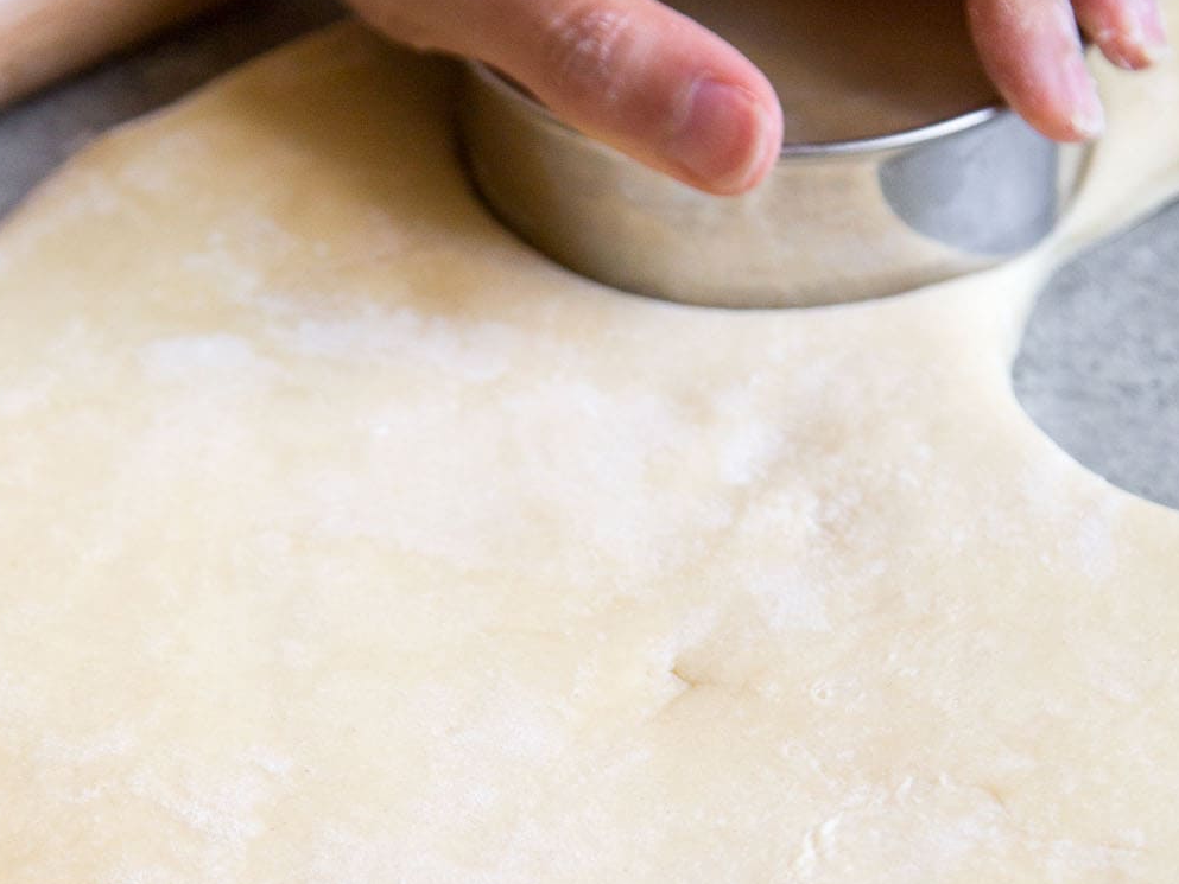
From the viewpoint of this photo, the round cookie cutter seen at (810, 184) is 0.559 m away.
